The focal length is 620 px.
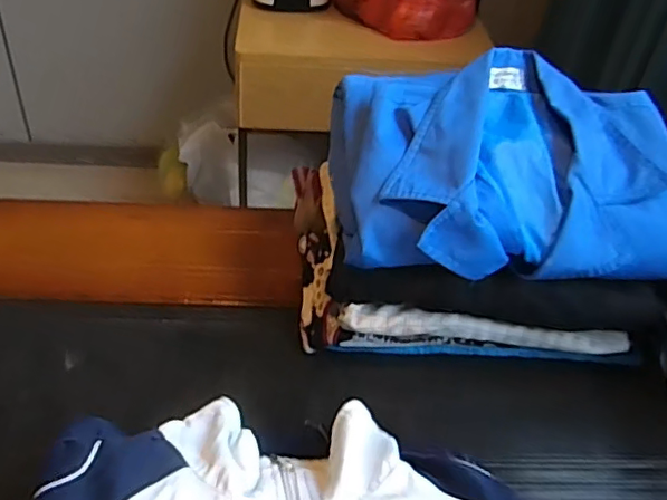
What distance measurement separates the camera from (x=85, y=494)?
0.382m

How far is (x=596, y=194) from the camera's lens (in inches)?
20.98

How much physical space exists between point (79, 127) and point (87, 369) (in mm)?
1583

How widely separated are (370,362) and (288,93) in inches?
32.15

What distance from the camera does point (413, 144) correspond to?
545 millimetres

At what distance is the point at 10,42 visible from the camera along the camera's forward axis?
1809 mm

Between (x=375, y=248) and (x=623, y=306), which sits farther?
(x=623, y=306)

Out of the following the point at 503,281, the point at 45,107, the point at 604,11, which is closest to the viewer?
the point at 503,281

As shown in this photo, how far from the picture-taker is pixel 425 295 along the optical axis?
0.570 m

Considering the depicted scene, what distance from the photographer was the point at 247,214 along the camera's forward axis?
0.799 meters

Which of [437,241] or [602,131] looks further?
[602,131]

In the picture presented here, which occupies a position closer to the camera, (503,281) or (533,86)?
(503,281)

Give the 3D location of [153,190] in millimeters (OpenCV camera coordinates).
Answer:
(-561, -189, 1912)

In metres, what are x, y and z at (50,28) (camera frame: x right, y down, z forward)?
(-0.868, -0.679, 1.807)

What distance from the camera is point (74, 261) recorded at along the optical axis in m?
0.738

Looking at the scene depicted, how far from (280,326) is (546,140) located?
32.3 cm

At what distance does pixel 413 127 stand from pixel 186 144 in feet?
3.676

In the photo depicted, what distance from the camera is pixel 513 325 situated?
60.0 centimetres

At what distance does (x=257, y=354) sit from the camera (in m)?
0.641

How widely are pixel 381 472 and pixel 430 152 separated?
254 millimetres

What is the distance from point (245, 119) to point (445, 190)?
0.929 meters

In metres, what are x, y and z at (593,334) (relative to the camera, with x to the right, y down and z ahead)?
(0.251, 0.078, 0.628)

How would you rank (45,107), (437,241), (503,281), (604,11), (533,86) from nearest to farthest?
(437,241), (503,281), (533,86), (604,11), (45,107)
